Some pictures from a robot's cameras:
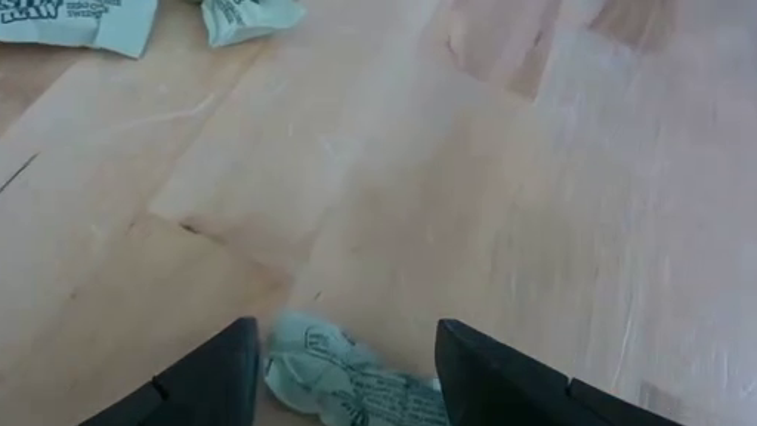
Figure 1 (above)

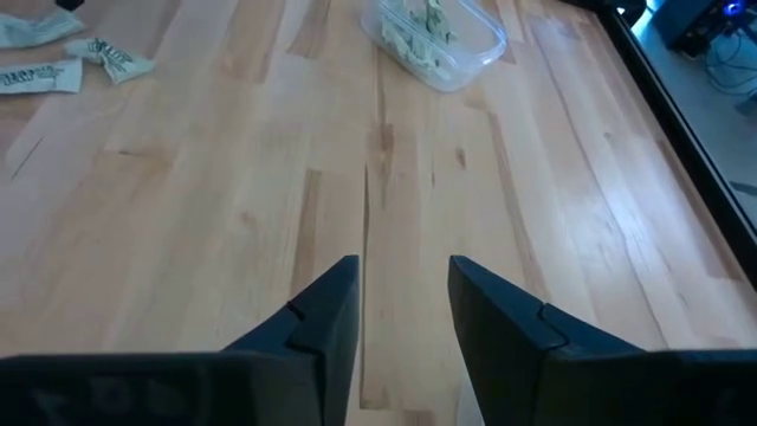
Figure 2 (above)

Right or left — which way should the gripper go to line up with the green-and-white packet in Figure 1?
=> left
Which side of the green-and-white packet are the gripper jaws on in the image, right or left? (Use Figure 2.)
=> right
